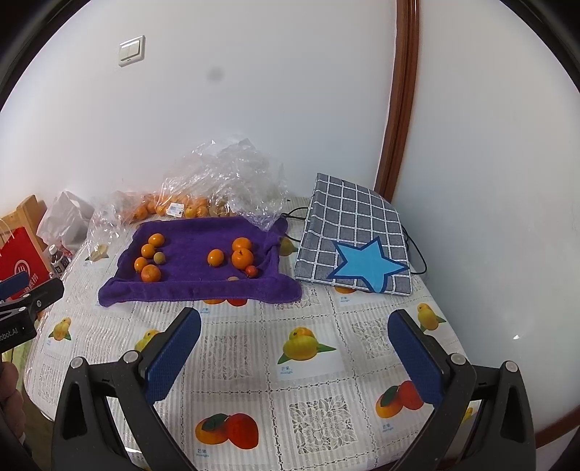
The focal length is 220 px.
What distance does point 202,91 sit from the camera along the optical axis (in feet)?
1.543

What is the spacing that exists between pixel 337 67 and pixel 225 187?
47.4 cm

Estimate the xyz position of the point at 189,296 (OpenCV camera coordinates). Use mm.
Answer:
(-183, 88, 357)

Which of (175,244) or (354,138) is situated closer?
(175,244)

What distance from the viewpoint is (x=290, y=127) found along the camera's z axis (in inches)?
22.88

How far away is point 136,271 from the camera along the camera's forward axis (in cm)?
38.9

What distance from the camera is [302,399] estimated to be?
0.250m

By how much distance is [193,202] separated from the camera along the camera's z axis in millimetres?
564

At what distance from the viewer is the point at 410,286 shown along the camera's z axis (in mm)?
394

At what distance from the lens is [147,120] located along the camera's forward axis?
1.568ft

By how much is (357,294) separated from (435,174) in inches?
15.01

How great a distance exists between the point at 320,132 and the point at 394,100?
262mm

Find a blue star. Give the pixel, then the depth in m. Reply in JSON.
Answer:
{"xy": [371, 264], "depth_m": 0.436}

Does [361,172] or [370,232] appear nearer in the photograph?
[370,232]

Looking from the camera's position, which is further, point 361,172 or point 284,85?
point 361,172

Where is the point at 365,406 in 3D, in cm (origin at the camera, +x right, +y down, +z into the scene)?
(9.9, 22.1, 24.0)

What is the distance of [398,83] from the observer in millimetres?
482

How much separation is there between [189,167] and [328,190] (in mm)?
396
